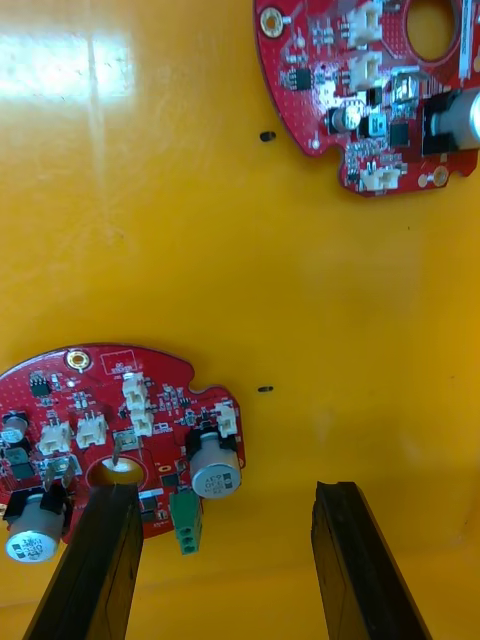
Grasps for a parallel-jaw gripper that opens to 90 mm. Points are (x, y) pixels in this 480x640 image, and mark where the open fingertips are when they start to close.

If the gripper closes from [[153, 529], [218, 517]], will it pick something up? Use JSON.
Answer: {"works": true}

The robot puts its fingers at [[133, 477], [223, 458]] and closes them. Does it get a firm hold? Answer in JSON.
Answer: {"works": false, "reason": "misses"}

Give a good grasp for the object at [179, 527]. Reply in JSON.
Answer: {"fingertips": [[143, 527], [227, 507]]}

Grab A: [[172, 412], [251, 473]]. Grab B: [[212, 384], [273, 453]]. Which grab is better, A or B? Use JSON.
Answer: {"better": "A", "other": "slips"}

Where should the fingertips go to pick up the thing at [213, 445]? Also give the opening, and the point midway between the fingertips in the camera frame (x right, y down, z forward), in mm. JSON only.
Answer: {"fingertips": [[174, 412], [256, 465]], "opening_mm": 40, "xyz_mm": [-4, 45, 135]}

